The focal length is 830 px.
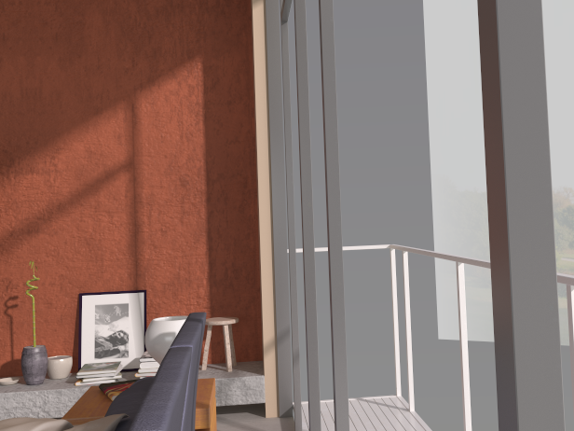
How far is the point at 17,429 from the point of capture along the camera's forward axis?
7.26 ft

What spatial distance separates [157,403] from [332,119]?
38.4 inches

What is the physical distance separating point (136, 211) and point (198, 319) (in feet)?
10.6

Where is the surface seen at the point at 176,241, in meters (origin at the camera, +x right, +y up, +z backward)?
(-0.79, -0.18, -6.06)

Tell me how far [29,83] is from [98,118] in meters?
0.54

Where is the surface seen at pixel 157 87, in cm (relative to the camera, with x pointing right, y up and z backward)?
(-93, 93, -606)

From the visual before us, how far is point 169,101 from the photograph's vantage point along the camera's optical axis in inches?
239

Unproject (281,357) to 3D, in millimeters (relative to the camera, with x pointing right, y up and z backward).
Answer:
(-28, -924, -5489)

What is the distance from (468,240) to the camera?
22.8 m

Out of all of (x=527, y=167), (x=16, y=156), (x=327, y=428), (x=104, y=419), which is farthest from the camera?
(x=16, y=156)

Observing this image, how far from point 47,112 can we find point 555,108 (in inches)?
694

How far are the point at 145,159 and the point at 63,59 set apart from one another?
93cm

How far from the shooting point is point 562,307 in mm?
21222

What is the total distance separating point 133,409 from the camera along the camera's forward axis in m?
2.55

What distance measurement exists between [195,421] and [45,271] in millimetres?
3184

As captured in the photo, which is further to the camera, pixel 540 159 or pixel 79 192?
pixel 79 192

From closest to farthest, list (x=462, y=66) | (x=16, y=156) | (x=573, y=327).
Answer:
(x=573, y=327) → (x=16, y=156) → (x=462, y=66)

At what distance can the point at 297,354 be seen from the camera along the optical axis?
178 inches

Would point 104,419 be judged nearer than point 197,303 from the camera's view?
Yes

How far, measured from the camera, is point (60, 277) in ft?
19.8

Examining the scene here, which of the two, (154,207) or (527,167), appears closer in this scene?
(527,167)

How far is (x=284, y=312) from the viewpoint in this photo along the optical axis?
5.49 m

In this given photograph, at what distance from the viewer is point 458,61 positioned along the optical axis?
22.8m
